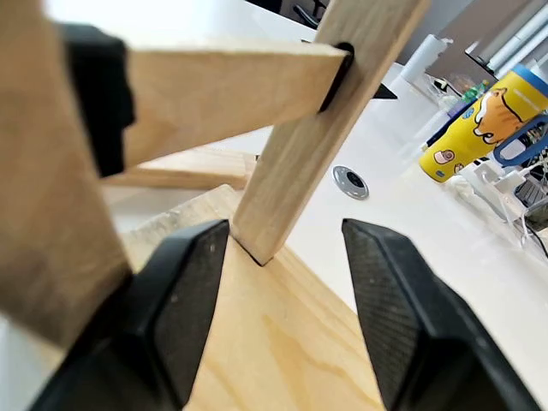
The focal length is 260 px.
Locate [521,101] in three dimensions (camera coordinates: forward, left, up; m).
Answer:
(0.395, -0.373, 0.179)

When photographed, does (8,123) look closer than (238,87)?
Yes

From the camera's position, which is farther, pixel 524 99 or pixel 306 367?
pixel 524 99

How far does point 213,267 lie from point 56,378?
48 mm

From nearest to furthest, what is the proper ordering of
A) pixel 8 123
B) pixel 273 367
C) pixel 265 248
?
1. pixel 8 123
2. pixel 273 367
3. pixel 265 248

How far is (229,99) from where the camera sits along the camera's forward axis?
7.0 centimetres

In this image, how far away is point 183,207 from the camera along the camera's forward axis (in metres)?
0.175

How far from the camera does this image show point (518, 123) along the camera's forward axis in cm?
41.4

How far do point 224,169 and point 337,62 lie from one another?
0.138 metres

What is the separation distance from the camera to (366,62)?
0.107 m

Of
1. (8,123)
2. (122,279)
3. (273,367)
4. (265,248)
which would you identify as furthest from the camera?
(265,248)

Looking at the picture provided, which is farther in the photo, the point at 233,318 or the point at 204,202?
the point at 204,202

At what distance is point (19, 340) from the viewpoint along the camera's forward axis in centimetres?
11.6

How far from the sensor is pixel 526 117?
0.406m

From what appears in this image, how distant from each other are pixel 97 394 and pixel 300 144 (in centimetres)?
11.9

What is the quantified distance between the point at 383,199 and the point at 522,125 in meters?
0.290

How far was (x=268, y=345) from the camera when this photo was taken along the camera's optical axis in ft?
0.462

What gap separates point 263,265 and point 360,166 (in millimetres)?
280

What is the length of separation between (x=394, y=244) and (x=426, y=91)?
137.8 cm

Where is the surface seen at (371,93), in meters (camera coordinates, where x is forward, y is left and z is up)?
(0.115, -0.040, 0.055)

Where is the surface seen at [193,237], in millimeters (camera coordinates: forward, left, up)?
(77, 26, -6)

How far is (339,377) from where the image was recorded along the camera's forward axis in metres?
0.148

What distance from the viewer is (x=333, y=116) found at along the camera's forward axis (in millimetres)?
120
